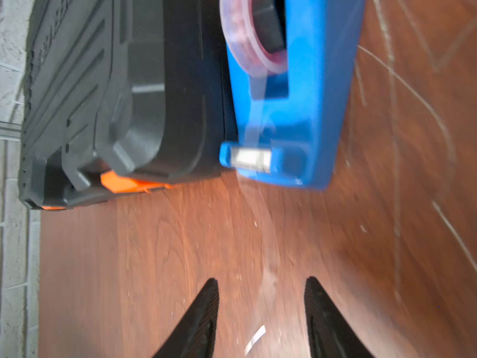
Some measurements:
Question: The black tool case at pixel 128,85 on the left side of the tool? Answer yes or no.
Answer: yes

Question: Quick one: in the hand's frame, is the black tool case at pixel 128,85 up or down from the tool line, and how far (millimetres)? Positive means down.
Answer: -82

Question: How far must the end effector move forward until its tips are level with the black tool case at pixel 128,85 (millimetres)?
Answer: 30

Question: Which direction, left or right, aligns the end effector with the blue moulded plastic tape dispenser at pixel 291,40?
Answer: right

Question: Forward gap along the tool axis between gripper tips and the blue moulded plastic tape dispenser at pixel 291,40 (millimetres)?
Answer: 33

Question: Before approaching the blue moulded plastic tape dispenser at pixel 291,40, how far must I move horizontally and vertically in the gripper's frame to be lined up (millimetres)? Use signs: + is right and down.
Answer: 11, -97

